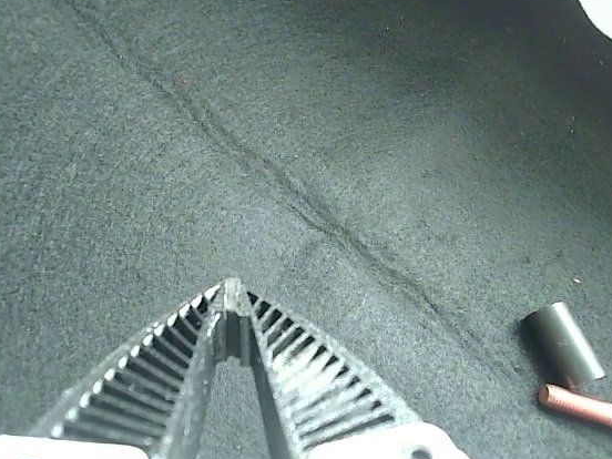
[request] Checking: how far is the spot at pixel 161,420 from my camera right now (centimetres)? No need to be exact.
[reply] 8
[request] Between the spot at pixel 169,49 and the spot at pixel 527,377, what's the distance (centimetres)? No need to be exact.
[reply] 21
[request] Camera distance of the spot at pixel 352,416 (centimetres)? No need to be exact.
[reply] 9
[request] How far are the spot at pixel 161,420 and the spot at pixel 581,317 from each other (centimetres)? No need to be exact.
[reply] 20
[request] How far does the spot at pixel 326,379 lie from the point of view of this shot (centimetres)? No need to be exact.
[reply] 10
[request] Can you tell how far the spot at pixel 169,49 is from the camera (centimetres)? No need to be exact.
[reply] 23
